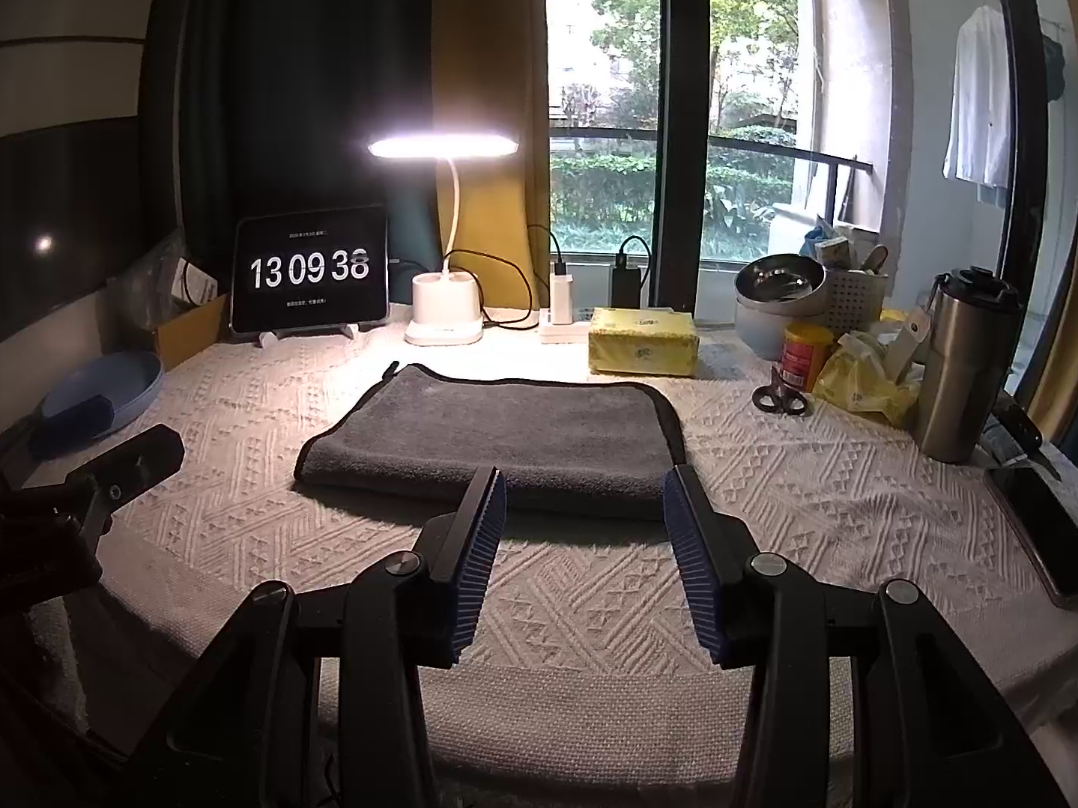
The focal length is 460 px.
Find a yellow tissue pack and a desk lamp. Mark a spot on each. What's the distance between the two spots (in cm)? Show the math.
Yellow tissue pack: pixel (629, 340), depth: about 49.4 cm
Desk lamp: pixel (446, 306), depth: about 59.8 cm
Offset in the image plane: about 23.8 cm
Depth offset = 59.8 - 49.4 = 10.4 cm
Straight-line distance = sqrt(offset in the image plane^2 + depth offset^2) = sqrt(23.8^2 + 10.4^2) = 26.0 cm
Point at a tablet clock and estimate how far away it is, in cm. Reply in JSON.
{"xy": [313, 269], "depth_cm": 57.4}
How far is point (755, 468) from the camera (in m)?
0.348
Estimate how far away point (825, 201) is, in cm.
208.5
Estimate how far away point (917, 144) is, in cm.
170.7
